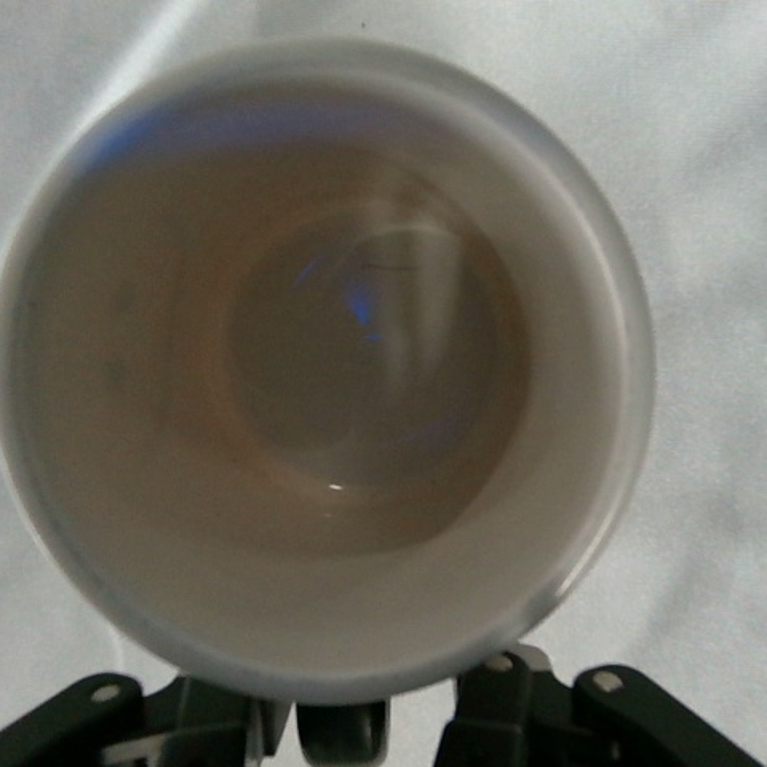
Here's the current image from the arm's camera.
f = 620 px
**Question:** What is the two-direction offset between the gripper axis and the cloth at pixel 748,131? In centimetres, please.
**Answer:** 10.2 cm right; 12.8 cm up

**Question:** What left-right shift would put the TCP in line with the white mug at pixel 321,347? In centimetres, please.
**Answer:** 1.4 cm left

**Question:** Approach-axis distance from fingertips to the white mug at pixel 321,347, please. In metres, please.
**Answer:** approximately 0.009 m

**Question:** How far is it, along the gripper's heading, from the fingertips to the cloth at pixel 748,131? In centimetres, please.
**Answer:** approximately 1.7 cm

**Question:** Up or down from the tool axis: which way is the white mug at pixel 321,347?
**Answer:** up

